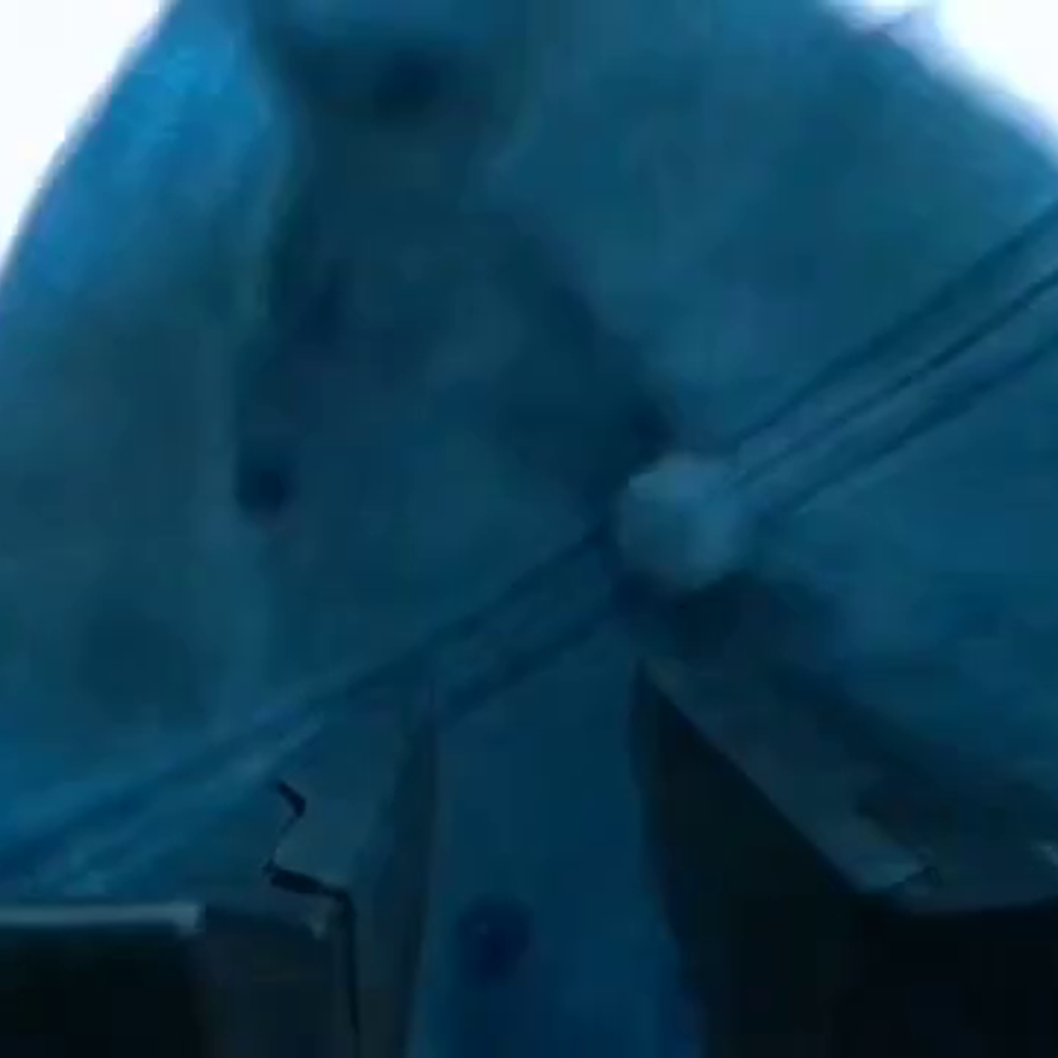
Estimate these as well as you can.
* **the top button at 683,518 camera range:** 113 mm
